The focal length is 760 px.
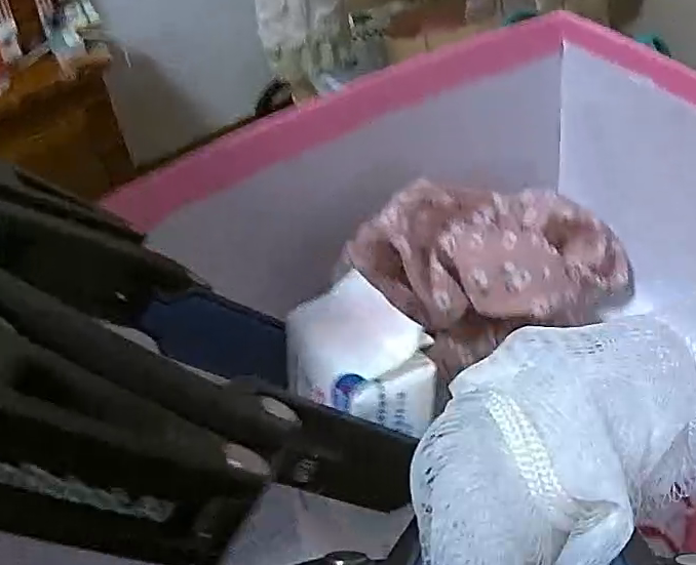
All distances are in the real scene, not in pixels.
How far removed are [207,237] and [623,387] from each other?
14.9 cm

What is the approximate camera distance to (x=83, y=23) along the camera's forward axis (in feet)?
3.67

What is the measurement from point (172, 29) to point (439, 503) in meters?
1.47

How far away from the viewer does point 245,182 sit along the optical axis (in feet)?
0.79

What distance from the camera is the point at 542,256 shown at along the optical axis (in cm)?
24.6

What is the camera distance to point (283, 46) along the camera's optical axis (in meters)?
0.96

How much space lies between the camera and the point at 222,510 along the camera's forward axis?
0.11m

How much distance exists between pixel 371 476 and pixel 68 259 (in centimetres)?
8.7

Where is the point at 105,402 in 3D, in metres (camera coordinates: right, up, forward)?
(-0.036, -0.016, 0.106)

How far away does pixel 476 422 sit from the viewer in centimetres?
12.8

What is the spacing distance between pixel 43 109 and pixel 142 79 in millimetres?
462

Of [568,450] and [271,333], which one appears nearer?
[568,450]

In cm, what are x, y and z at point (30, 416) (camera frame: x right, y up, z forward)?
(-4.1, -1.6, 9.1)

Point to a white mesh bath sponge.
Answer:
(569,444)

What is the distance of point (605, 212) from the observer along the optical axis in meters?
0.29

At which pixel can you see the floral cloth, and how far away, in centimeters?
(494, 256), 24.4 centimeters

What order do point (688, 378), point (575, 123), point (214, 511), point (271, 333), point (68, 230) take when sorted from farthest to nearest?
point (575, 123), point (271, 333), point (68, 230), point (688, 378), point (214, 511)

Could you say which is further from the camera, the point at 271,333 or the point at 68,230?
the point at 271,333

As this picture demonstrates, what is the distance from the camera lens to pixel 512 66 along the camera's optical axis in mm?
266
